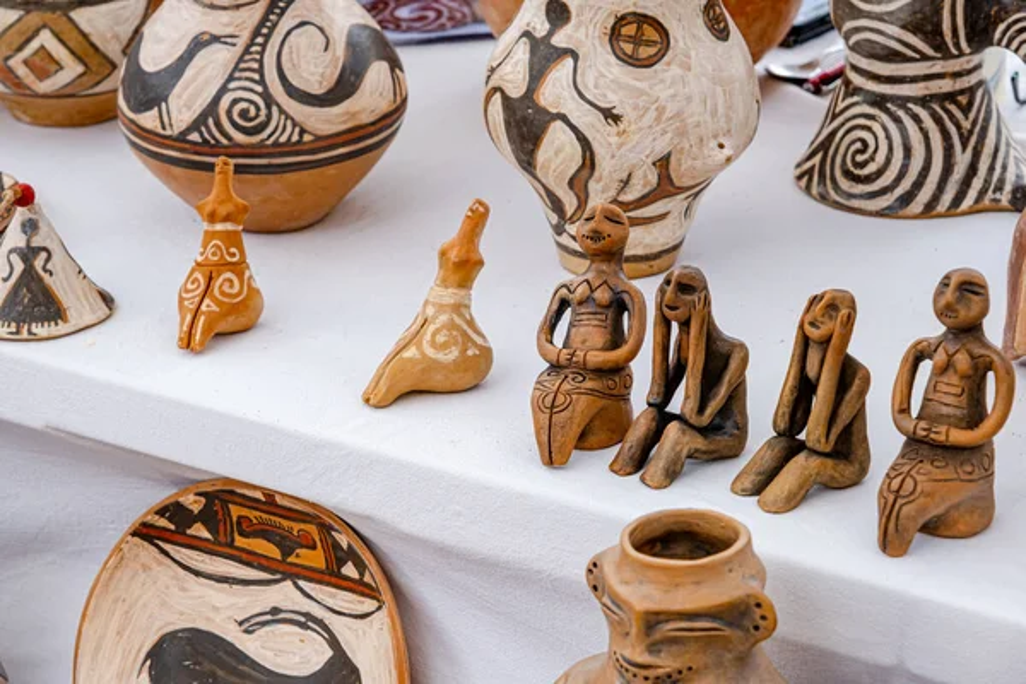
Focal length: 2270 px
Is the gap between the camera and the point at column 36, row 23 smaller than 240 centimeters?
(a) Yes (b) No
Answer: (a) Yes
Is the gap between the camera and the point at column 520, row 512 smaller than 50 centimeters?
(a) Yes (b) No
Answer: (b) No
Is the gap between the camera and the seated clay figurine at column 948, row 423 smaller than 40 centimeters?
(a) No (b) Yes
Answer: (a) No
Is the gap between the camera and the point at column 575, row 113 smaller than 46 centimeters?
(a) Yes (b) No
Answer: (b) No
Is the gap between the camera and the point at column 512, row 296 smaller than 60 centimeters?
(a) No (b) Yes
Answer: (a) No
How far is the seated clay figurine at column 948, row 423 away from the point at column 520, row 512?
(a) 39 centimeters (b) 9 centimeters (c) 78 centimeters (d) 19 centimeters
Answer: (d) 19 centimeters
